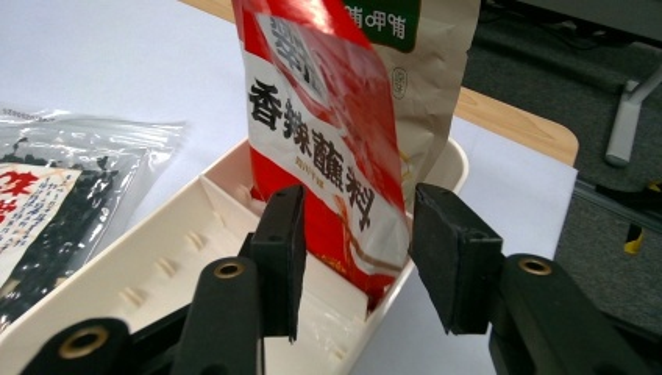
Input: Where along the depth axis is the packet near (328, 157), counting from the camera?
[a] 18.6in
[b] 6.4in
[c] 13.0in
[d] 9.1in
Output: b
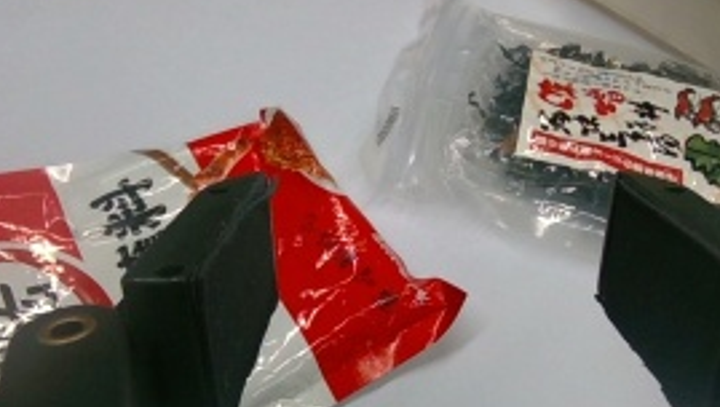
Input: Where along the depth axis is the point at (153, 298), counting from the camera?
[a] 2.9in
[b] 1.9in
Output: a
